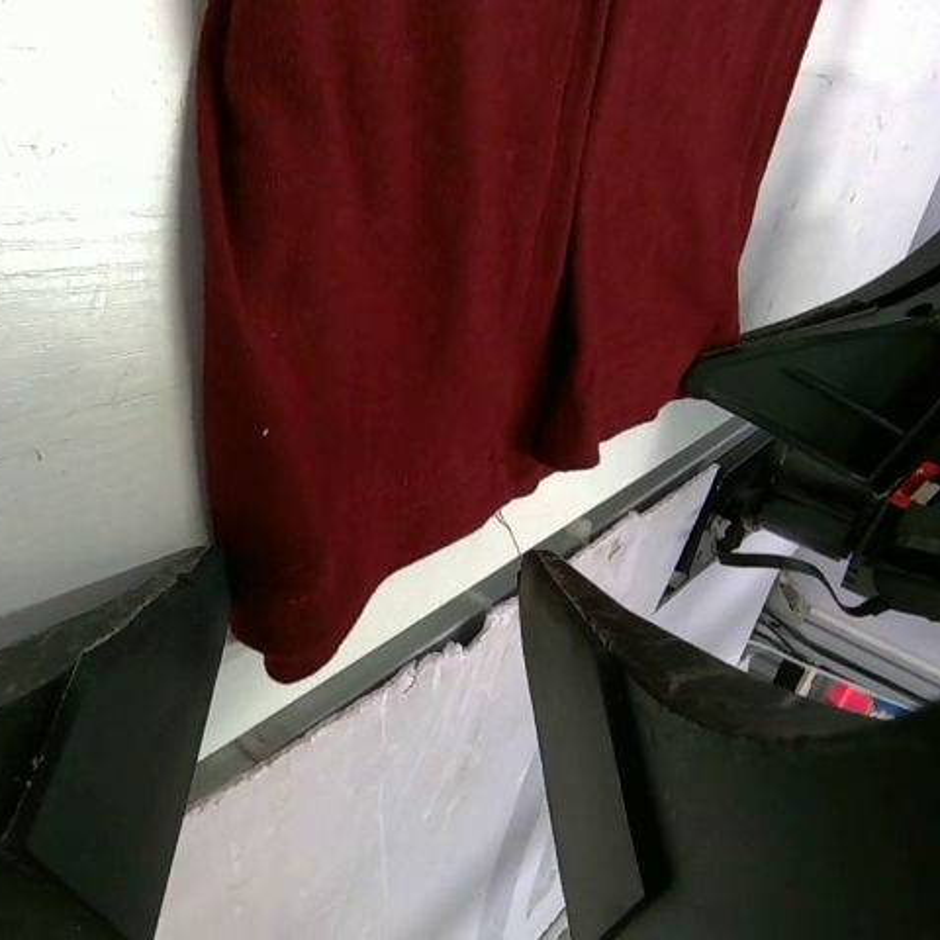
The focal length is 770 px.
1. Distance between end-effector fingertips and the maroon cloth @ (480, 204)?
About 75 mm
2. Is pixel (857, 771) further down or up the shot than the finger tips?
Down
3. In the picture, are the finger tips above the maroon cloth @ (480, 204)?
No
